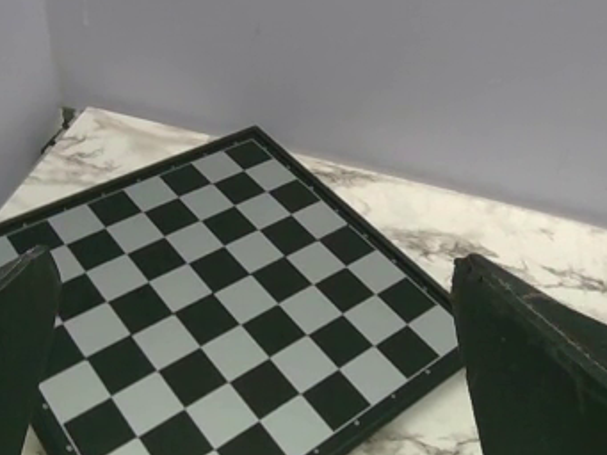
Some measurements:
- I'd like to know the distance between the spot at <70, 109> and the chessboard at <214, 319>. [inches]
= 14.1
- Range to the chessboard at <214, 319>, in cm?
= 52.6
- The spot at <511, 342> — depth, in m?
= 0.116
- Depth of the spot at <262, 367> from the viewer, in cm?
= 50.0
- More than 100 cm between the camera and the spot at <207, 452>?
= no
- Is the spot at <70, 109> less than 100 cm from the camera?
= yes
